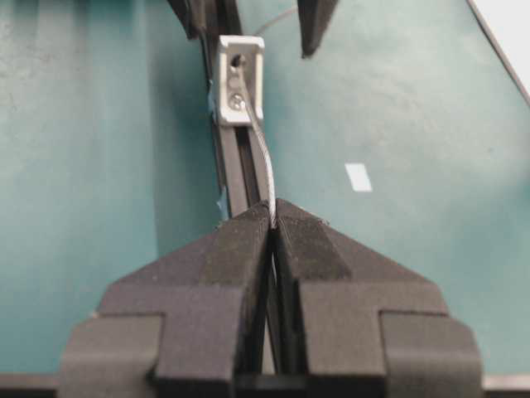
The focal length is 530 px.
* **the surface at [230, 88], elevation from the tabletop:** 4.1 centimeters
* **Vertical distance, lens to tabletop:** 21.1 centimeters
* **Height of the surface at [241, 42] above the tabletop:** 6.3 centimeters
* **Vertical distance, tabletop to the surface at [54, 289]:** 0.0 centimeters
